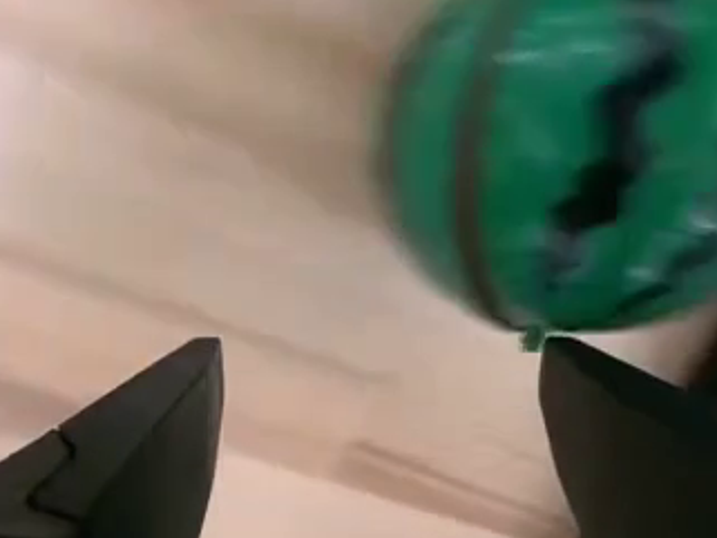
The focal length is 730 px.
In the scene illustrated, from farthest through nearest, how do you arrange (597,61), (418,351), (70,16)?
1. (418,351)
2. (70,16)
3. (597,61)

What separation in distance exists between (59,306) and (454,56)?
3.57 inches

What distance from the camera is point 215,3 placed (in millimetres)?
127

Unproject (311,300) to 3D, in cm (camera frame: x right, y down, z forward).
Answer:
(-1.0, 0.6, 15.0)

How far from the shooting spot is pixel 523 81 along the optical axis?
0.311ft

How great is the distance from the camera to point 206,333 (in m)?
0.149

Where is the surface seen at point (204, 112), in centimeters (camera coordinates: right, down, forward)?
(-2.9, -2.9, 13.4)

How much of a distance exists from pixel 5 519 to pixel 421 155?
76 mm

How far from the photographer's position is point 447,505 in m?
0.173

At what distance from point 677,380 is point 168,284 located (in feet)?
0.381

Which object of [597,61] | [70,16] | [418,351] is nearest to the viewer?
[597,61]

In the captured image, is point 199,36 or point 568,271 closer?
point 568,271

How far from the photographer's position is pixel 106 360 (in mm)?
147

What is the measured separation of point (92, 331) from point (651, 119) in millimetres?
109

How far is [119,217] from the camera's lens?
138 millimetres

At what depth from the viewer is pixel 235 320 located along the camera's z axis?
0.488 feet

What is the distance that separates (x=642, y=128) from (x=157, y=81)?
0.083 m

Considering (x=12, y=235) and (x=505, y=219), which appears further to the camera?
(x=12, y=235)

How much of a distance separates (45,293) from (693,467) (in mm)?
117

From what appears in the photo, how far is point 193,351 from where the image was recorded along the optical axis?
0.099 m

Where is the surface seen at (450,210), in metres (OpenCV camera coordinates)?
(0.013, -0.008, 0.104)

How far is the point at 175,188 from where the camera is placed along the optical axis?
0.138m

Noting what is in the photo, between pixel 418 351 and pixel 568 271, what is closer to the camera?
pixel 568 271
